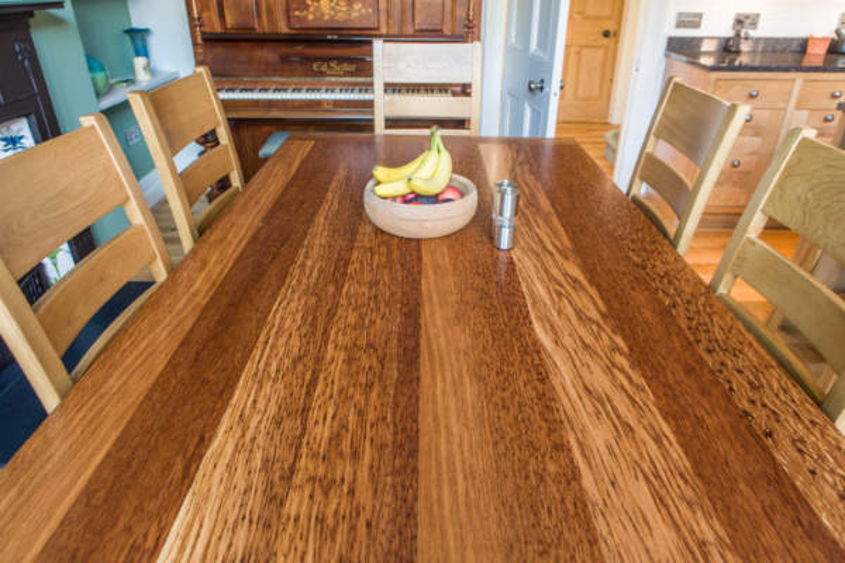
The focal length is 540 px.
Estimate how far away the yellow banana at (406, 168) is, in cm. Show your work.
Opposite edges: (372, 170), (428, 152)
Physical size ~ 13.0 cm
Apparent size = sqrt((428 - 372)**2 + (170 - 152)**2) = 59 px
Depth = focal length * physical size / apparent size = 540 * 13.0 / 59 = 119.0 cm
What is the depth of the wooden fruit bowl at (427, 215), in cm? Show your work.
Opposite edges: (364, 211), (477, 204)
Physical size ~ 23.5 cm
Apparent size = sqrt((477 - 364)**2 + (211 - 204)**2) = 113 px
Depth = focal length * physical size / apparent size = 540 * 23.5 / 113 = 112.3 cm
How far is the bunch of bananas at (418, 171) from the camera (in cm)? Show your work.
Opposite edges: (377, 196), (447, 149)
Physical size ~ 18.2 cm
Apparent size = sqrt((447 - 377)**2 + (196 - 149)**2) = 84 px
Depth = focal length * physical size / apparent size = 540 * 18.2 / 84 = 117.0 cm
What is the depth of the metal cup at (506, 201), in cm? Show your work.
Opposite edges: (506, 178), (503, 218)
Physical size ~ 7.8 cm
Apparent size = sqrt((506 - 503)**2 + (218 - 178)**2) = 40 px
Depth = focal length * physical size / apparent size = 540 * 7.8 / 40 = 105.3 cm
